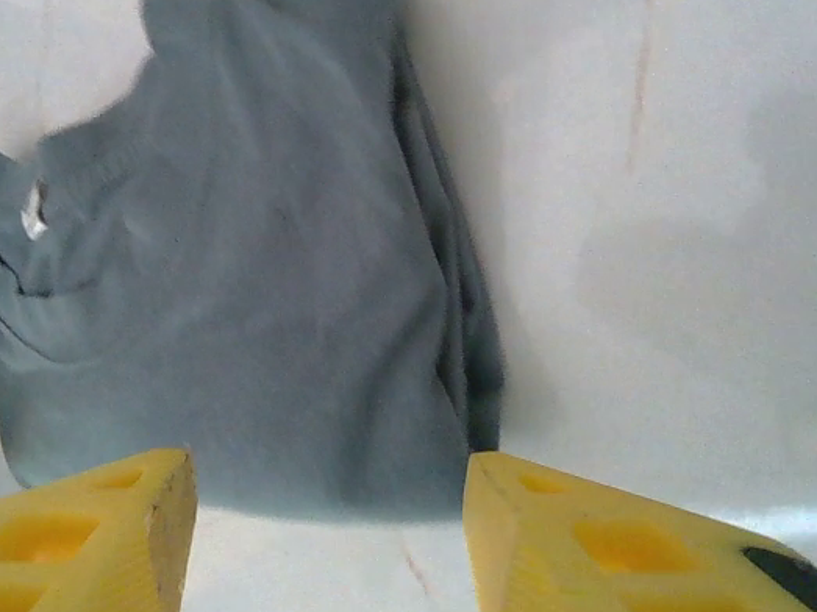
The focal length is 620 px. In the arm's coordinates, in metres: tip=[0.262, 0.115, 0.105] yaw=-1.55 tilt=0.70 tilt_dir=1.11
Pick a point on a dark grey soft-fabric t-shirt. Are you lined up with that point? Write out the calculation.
Dark grey soft-fabric t-shirt: at (236, 275)
Going straight down, the gripper lands at: (531, 344)
Gap right in the picture ≈ -0.079 m
Gap up in the picture ≈ 0.015 m
Picture right, in the arm's axes = (cos(yaw), sin(yaw)) = (cos(-1.55), sin(-1.55)) = (0.021, -1.000)
Picture up, in the arm's axes = (-sin(yaw), cos(yaw)) = (1.000, 0.021)
Move = gap right * picture right + gap up * picture up = -0.079 * (0.021, -1.000) + 0.015 * (1.000, 0.021) = (0.013, 0.079) m
Target = tip + move = (0.262, 0.115) + (0.013, 0.079) = (0.275, 0.194) m
Length of the move = sqrt(0.013^2 + 0.079^2) = 0.080 m
Lined up (within 0.02 m)? 0.080 >= 0.02, so no
